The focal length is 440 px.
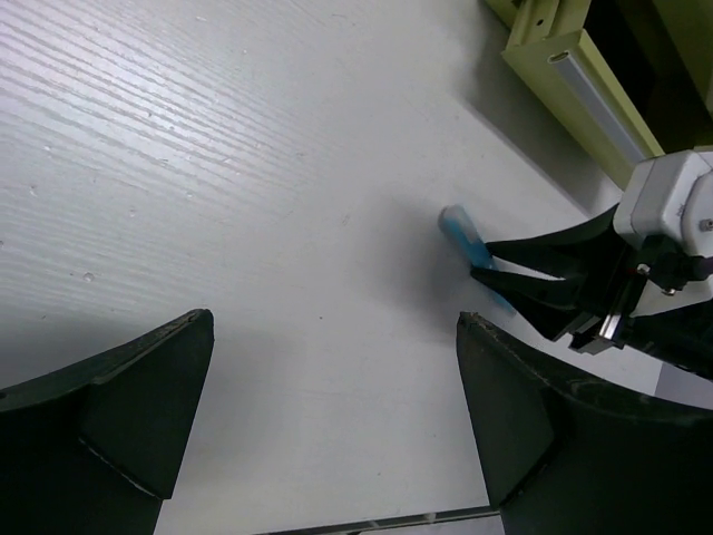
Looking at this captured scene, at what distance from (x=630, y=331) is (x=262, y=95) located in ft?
0.776

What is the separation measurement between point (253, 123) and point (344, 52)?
74 millimetres

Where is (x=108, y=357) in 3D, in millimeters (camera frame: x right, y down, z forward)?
(-55, 20, 99)

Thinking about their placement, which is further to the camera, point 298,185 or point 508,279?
point 508,279

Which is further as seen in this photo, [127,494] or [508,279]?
[508,279]

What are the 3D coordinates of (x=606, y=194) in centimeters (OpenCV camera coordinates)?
(28.1, -8.4, 47.1)

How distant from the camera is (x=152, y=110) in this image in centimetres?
19.8

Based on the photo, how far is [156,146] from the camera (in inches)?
7.93

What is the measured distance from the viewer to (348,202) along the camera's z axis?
0.887 feet

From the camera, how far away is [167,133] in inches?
8.01

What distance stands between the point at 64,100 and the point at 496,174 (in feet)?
0.963

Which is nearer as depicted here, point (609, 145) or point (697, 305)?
point (697, 305)

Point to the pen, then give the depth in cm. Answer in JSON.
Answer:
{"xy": [461, 235], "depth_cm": 32.9}

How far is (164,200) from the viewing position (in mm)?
207

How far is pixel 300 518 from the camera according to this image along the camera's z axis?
0.285 meters

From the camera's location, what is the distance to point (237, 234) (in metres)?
0.231

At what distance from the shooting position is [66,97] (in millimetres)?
178

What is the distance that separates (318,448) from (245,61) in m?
0.234
